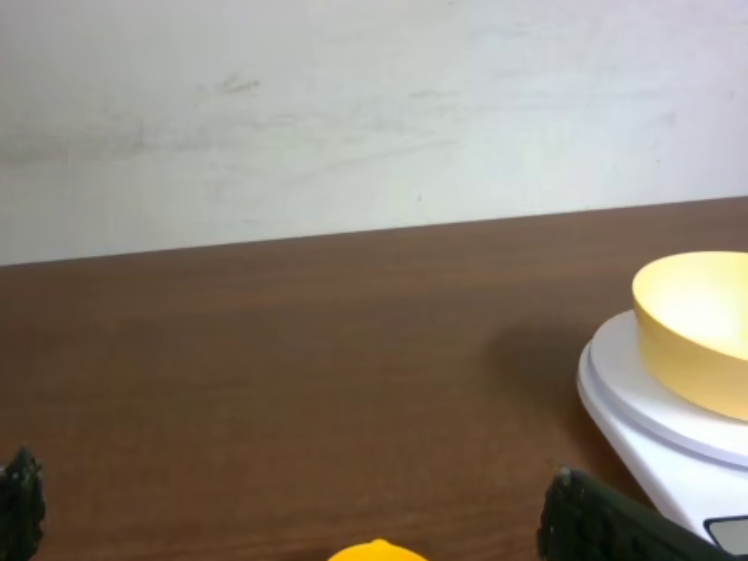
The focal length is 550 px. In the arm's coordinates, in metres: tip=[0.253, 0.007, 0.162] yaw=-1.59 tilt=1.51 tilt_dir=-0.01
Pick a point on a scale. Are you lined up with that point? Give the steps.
Scale: pixel (733, 476)
Where the gripper would land, going straight down: below the image
Offset right in the image ≈ 0.198 m
Offset up in the image ≈ 0.123 m
Image right, in the arm's axes = (cos(yaw), sin(yaw)) = (cos(-1.59), sin(-1.59)) = (-0.019, -1.000)
Image up, in the arm's axes = (-sin(yaw), cos(yaw)) = (1.000, -0.019)
Move = offset right · image right + offset up · image up = 0.198 · (-0.019, -1.000) + 0.123 · (1.000, -0.019) = (0.119, -0.200) m
Goal = tip + move = (0.253, 0.007) + (0.119, -0.200) = (0.372, -0.193) m
Distance to move = √(0.119² + (-0.200)²) = 0.233 m
Lined up (within 0.02 m)? 0.233 ≥ 0.02, so no
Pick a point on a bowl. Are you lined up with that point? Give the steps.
Bowl: pixel (733, 308)
Where the gripper would land, going straight down: below the image
Offset right in the image ≈ 0.256 m
Offset up in the image ≈ 0.223 m
Image right, in the arm's axes = (cos(yaw), sin(yaw)) = (cos(-1.59), sin(-1.59)) = (-0.019, -1.000)
Image up, in the arm's axes = (-sin(yaw), cos(yaw)) = (1.000, -0.019)
Move = offset right · image right + offset up · image up = 0.256 · (-0.019, -1.000) + 0.223 · (1.000, -0.019) = (0.218, -0.260) m
Goal = tip + move = (0.253, 0.007) + (0.218, -0.260) = (0.471, -0.253) m
Distance to move = √(0.218² + (-0.260)²) = 0.339 m
Lined up (within 0.02 m)? 0.339 ≥ 0.02, so no
